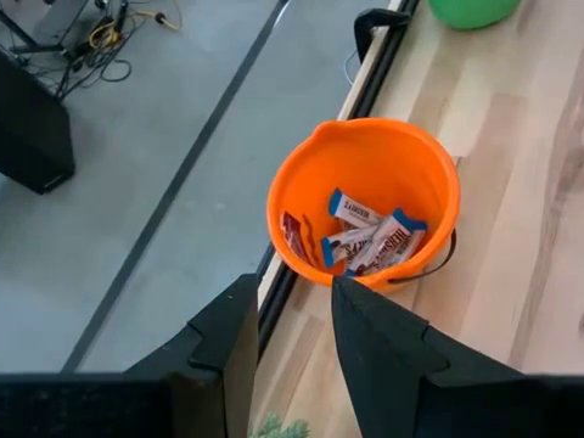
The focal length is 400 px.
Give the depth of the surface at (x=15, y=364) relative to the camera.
It's roughly 167.2 centimetres from the lens.
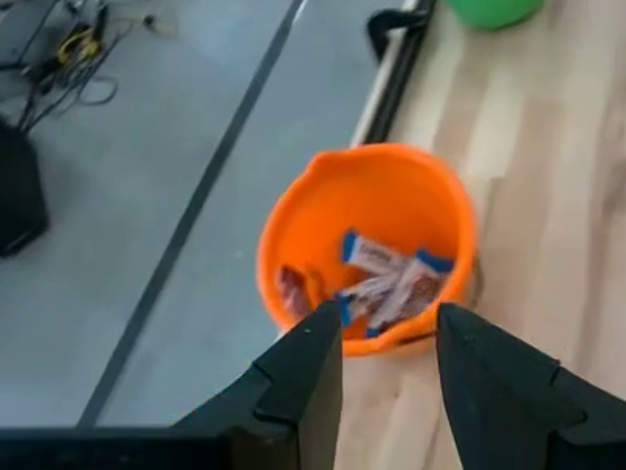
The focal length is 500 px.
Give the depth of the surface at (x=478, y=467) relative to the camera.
It's roughly 8.1 centimetres from the lens.
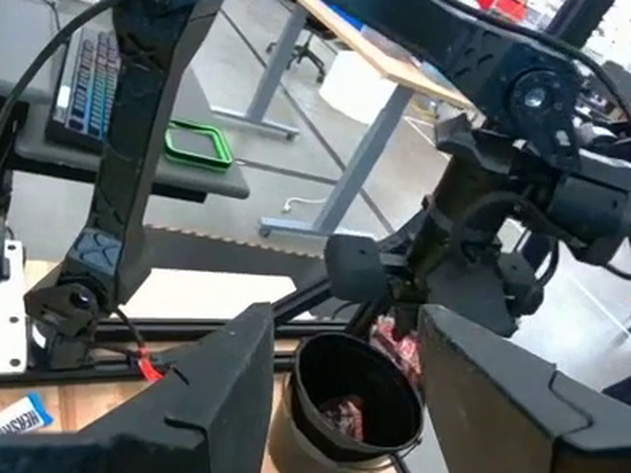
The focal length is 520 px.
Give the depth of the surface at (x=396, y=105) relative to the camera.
It's roughly 231.3 centimetres from the lens.
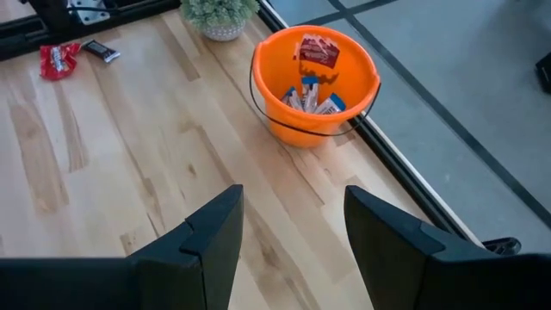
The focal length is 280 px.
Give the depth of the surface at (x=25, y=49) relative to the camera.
It's roughly 51.0 centimetres from the lens.
